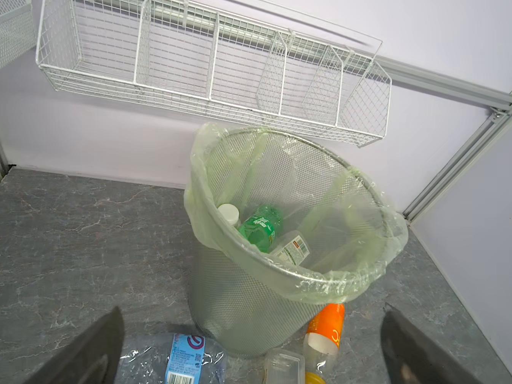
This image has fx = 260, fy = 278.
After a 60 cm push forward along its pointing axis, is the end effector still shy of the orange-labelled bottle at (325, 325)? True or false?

false

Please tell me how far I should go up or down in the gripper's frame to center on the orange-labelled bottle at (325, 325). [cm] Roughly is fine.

33 cm down

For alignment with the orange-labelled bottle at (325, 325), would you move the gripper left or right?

right

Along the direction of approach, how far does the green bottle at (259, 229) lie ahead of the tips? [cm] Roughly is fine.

29 cm

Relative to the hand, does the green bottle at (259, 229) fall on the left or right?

right

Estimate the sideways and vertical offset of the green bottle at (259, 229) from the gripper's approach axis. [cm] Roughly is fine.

3 cm right, then 17 cm down

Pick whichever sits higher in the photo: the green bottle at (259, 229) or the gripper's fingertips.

the green bottle at (259, 229)

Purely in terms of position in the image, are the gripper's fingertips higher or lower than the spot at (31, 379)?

higher

